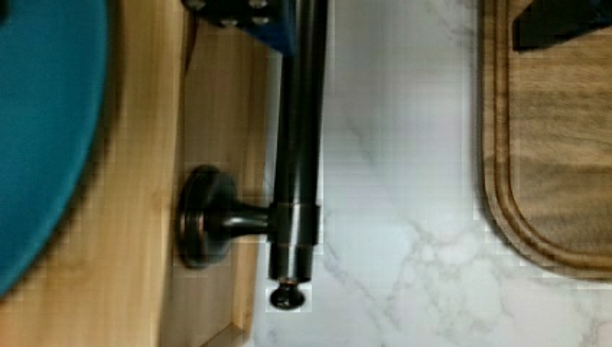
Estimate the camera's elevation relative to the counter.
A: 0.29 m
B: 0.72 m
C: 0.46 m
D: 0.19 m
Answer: A
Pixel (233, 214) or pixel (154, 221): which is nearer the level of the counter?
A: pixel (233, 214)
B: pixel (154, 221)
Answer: A
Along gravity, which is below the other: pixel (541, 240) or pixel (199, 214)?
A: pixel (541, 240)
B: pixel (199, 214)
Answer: A
